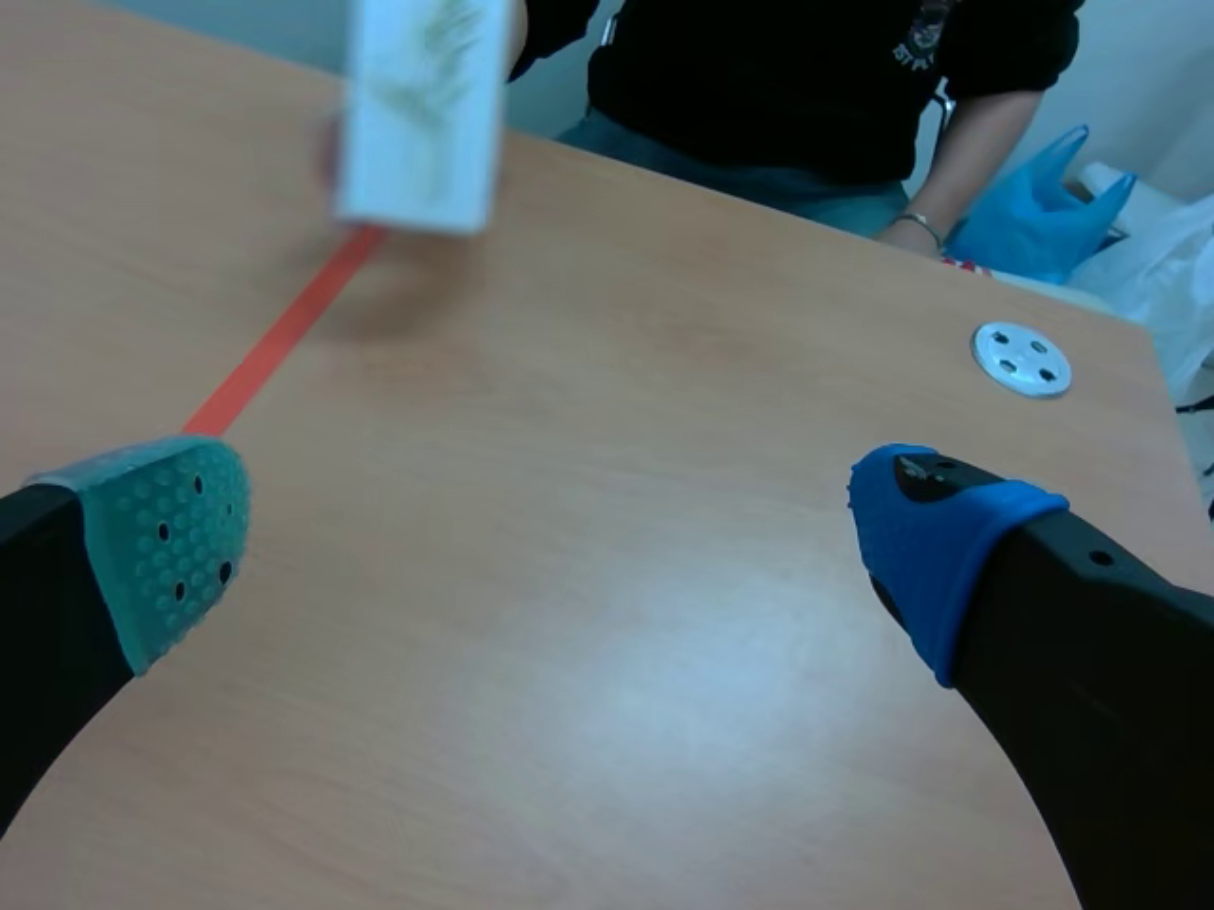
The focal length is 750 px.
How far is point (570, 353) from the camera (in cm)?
47.2
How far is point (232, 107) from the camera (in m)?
0.573
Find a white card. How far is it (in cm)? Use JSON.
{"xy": [427, 57], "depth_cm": 35.7}
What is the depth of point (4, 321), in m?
0.410
